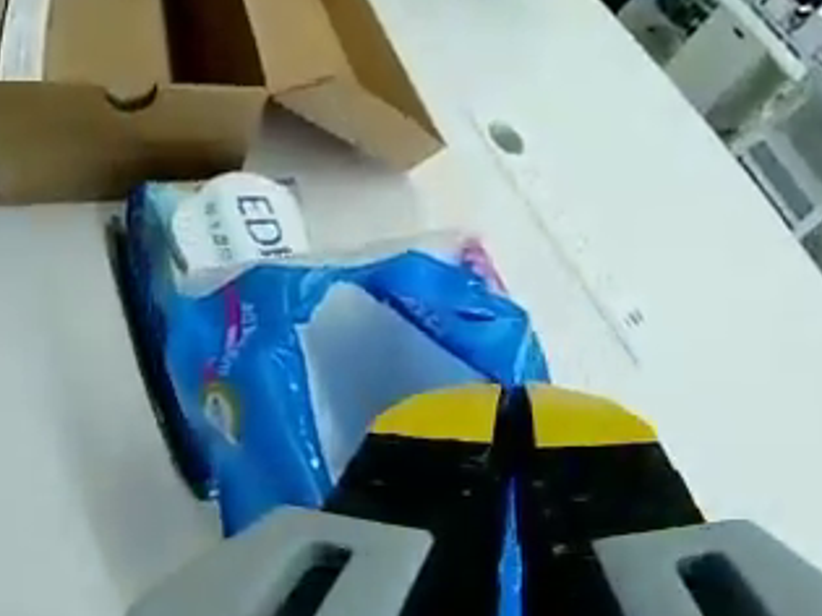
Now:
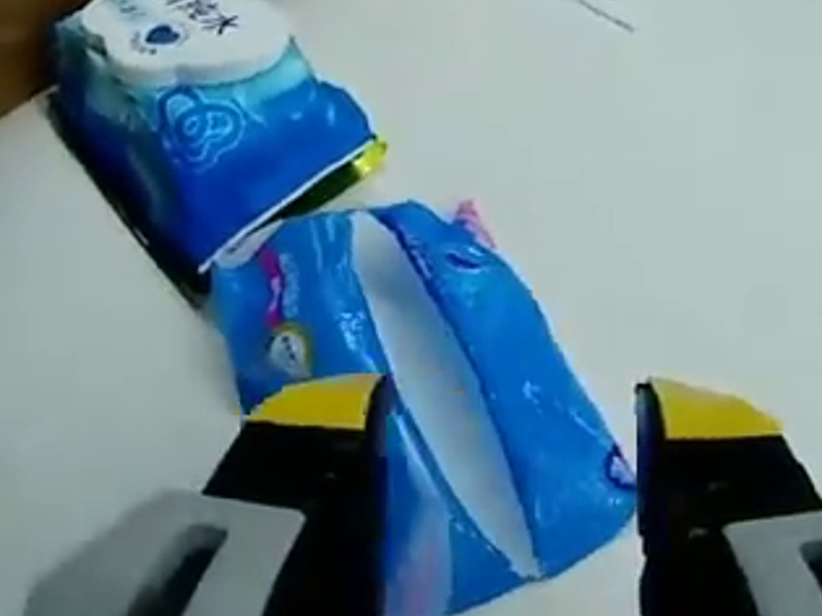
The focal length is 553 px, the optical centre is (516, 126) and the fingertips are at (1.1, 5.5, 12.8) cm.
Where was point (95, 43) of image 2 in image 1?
[176, 251]
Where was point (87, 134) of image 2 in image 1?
[139, 303]
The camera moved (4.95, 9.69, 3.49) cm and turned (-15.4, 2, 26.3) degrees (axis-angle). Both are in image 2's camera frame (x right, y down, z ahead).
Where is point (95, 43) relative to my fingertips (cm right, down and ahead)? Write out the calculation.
Match in image 1: (176, 251)
Lens distortion: too large to triangulate
Depth ≈ 17.4 cm
Right of the camera ≈ -17.0 cm
Down from the camera ≈ -3.4 cm
From the fingertips = (right, down, depth) − fingertips = (-17.0, -3.4, 17.4) − (1.1, 5.5, 12.8) = (-18.1, -8.9, 4.6) cm
If I closed now, would that point be between the fingertips? no
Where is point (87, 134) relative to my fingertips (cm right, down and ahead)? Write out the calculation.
Match in image 1: (139, 303)
Lens distortion: too large to triangulate
Depth ≈ 19.3 cm
Right of the camera ≈ -19.2 cm
Down from the camera ≈ 0.4 cm
From the fingertips = (right, down, depth) − fingertips = (-19.2, 0.4, 19.3) − (1.1, 5.5, 12.8) = (-20.3, -5.1, 6.5) cm
If I closed now, would that point be between the fingertips? no
